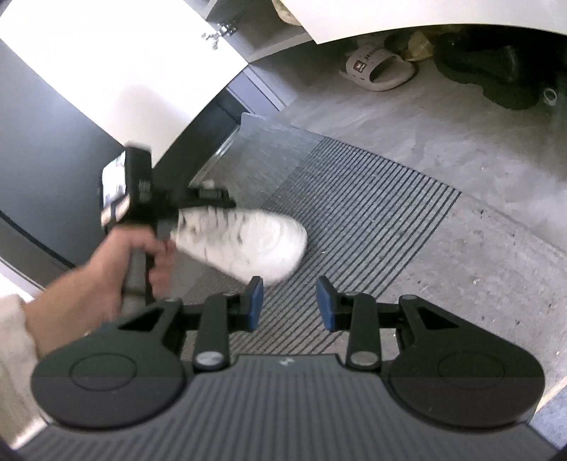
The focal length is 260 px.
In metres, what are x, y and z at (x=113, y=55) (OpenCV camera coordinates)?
(-0.436, -0.420, 0.435)

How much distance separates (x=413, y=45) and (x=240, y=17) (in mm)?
429

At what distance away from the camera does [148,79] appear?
509 millimetres

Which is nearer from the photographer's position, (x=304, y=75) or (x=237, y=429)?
(x=237, y=429)

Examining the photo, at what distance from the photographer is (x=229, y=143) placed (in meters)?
0.860

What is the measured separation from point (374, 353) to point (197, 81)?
27.26 inches

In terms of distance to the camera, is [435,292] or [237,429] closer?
[237,429]

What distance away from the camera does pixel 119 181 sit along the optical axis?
20.1 centimetres

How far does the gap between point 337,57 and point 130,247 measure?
750 mm

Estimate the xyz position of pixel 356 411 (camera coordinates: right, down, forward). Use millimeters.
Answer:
(13, 36, 42)

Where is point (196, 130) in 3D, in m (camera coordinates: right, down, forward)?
(-0.308, -0.315, 0.790)

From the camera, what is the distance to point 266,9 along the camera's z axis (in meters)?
0.521

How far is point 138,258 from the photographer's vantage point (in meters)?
0.198

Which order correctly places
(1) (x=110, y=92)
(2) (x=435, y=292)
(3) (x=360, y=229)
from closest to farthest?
(2) (x=435, y=292), (3) (x=360, y=229), (1) (x=110, y=92)

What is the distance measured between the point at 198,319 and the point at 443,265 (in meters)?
0.243

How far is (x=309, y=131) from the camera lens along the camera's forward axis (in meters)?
0.566

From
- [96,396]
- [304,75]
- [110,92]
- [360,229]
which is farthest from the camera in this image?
[304,75]

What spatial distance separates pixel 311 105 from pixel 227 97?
12.55 inches

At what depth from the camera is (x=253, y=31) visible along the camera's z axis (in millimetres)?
546

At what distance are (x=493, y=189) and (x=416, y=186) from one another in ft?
0.343

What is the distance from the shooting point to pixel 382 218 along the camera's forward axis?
0.325 metres

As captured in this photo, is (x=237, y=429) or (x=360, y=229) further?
(x=360, y=229)

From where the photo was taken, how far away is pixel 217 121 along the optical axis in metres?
0.807
